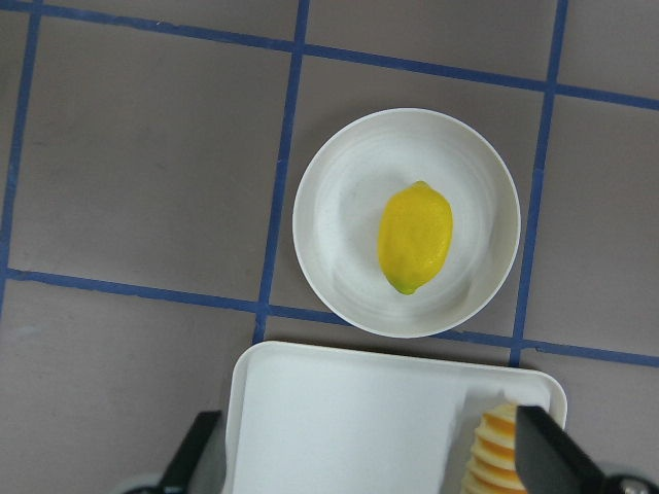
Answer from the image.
Do I correct left or right to get aligned with the lemon at (417, 216)? Answer: right
Q: fingertip offset to the bowl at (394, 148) in gripper frame (mm)? Answer: right by 44, up by 116, forward by 289
In the picture from the camera on the wrist, what's the up/down difference between the lemon at (417, 216) and the gripper's direction line (mm)? Answer: up by 57
The lemon at (417, 216) — how far ahead of the fingertips along the approach axis (mm)? Digits only. Answer: 232
